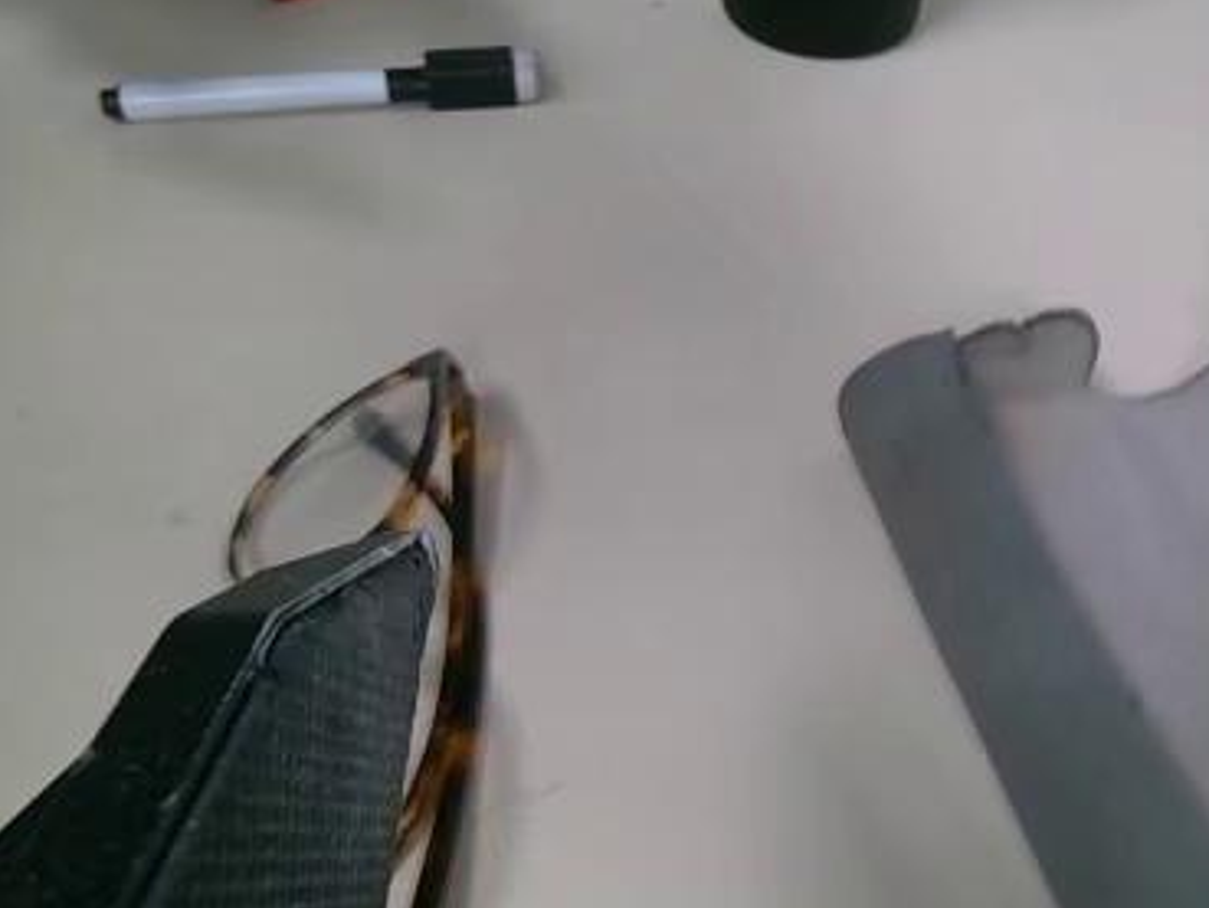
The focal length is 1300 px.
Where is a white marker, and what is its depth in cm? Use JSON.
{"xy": [460, 80], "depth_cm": 33.2}
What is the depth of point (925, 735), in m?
0.223
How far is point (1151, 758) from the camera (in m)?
0.186
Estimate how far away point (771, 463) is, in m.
0.262
